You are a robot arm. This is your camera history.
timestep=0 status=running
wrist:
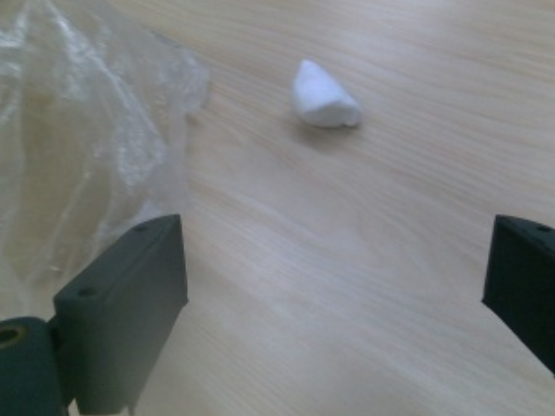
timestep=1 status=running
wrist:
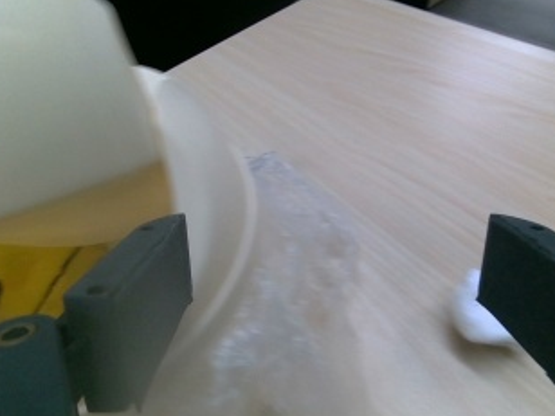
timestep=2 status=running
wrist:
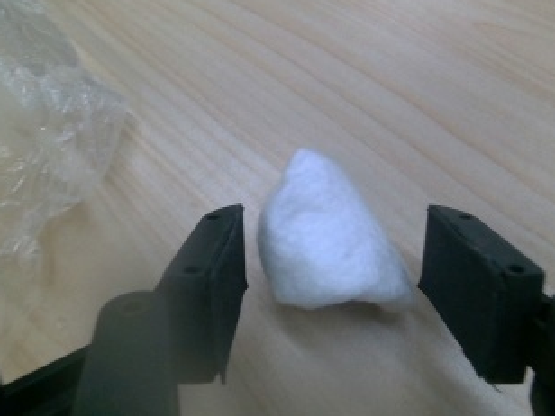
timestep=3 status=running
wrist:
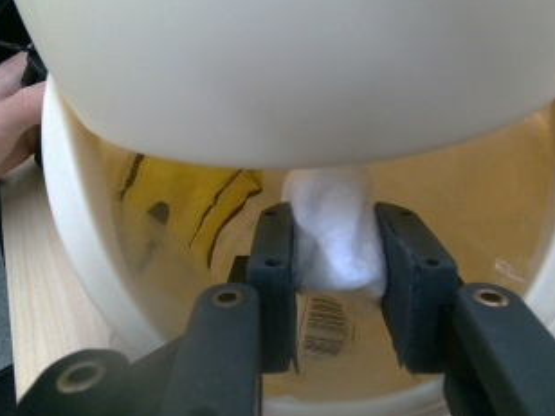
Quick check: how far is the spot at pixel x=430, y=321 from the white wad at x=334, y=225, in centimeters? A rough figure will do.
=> 3
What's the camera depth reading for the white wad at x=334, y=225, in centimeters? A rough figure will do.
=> 10
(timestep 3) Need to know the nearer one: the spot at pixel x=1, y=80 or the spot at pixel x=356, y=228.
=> spot at pixel x=356, y=228
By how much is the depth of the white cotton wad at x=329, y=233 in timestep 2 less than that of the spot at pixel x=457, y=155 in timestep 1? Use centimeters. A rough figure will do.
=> 23
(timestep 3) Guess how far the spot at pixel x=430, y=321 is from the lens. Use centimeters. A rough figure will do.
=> 7
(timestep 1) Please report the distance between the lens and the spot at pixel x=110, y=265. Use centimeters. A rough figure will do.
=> 7
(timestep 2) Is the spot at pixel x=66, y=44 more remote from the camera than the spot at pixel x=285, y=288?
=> Yep.
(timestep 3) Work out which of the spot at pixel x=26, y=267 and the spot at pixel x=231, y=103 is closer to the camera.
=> spot at pixel x=231, y=103
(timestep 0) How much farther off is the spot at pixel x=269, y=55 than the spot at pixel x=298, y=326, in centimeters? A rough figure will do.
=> 12
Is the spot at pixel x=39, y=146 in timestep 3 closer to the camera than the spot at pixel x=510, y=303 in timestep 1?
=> Nope.
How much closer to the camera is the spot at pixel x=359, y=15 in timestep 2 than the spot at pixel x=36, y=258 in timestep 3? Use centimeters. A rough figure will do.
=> 11
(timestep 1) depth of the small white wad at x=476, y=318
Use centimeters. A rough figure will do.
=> 20
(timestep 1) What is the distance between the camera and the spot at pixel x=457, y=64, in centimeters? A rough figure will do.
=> 40
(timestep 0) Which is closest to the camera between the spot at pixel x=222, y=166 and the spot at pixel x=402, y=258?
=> spot at pixel x=402, y=258
